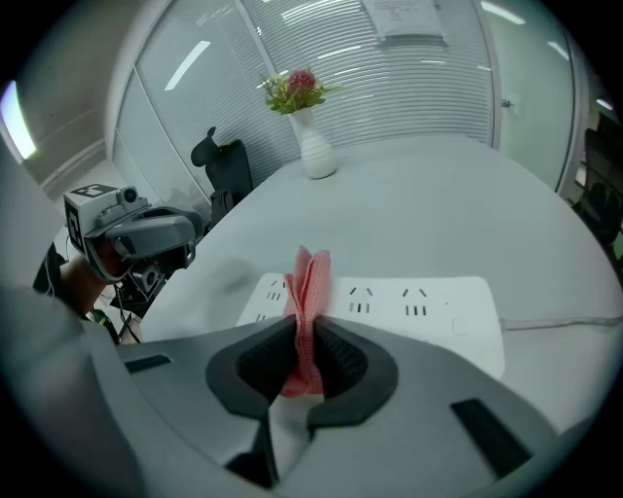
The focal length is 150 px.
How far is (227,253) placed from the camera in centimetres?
30.7

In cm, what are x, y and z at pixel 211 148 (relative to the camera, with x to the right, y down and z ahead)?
(-57.7, -58.3, 69.0)

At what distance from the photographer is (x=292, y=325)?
0.094 m

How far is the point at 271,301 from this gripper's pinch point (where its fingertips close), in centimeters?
4.8

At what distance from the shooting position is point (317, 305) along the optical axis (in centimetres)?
9.9

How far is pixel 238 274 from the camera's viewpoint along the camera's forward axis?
241 millimetres

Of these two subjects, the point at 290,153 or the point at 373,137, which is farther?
the point at 290,153

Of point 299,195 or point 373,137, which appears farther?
point 373,137

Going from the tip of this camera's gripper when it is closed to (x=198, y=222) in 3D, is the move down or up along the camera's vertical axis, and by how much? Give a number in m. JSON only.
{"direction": "up", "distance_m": 0.076}

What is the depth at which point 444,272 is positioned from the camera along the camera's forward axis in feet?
0.400

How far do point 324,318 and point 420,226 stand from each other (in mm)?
183

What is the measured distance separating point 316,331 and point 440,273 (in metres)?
0.141

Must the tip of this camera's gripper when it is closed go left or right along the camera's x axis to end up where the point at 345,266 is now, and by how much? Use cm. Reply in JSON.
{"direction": "right", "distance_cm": 5.2}

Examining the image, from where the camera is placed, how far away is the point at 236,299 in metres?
0.202

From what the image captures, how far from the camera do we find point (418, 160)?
0.326 metres

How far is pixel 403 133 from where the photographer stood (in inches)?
22.08

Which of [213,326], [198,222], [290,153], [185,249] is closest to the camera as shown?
[198,222]

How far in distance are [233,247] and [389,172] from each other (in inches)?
16.52

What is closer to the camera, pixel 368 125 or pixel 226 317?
pixel 226 317

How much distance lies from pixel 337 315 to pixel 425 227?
0.172 m

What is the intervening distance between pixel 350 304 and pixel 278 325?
6.0 cm

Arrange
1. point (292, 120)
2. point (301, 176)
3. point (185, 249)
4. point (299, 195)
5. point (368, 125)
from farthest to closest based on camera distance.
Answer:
point (292, 120) > point (368, 125) > point (301, 176) > point (299, 195) > point (185, 249)

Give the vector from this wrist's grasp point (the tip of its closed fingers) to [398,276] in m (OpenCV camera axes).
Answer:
(0.103, -0.020, 0.035)

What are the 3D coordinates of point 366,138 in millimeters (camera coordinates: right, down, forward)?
(302, -558, 636)

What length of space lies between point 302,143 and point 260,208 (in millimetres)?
233

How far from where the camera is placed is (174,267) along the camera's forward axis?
0.169 m

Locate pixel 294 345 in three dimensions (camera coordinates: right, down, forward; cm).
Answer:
(-1.0, 7.2, 9.4)
